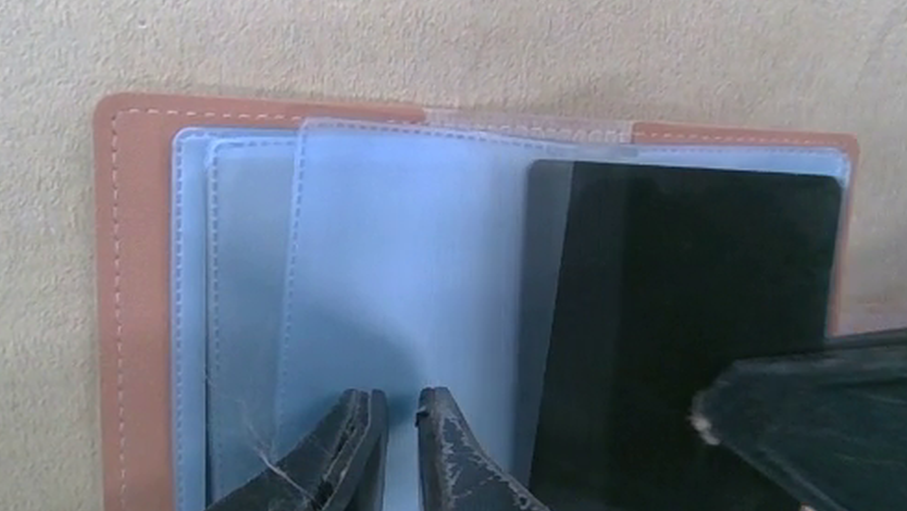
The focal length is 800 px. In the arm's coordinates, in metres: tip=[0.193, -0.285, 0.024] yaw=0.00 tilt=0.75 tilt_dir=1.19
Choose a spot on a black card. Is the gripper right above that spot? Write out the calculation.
Black card: at (696, 260)
Going straight down, the gripper lands at: (378, 386)
Offset right in the picture ≈ 0.061 m
Offset up in the picture ≈ 0.026 m
Picture right, in the arm's axes = (cos(yaw), sin(yaw)) = (cos(0.00), sin(0.00)) = (1.000, 0.000)
Picture up, in the arm's axes = (-sin(yaw), cos(yaw)) = (0.000, 1.000)
Move = offset right × picture right + offset up × picture up = 0.061 × (1.000, 0.000) + 0.026 × (0.000, 1.000) = (0.061, 0.026) m
Goal = tip + move = (0.193, -0.285) + (0.061, 0.026) = (0.254, -0.259) m
Distance to move = √(0.061² + 0.026²) = 0.066 m
Lined up (within 0.02 m)? 0.066 ≥ 0.02, so no
